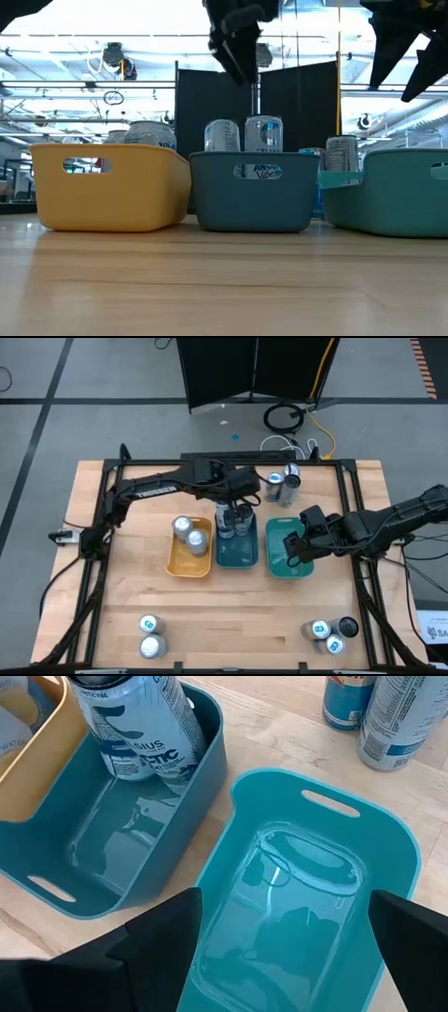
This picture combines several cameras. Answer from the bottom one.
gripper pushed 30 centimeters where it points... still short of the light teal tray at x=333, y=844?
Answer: no
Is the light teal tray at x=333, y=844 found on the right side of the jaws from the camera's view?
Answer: yes
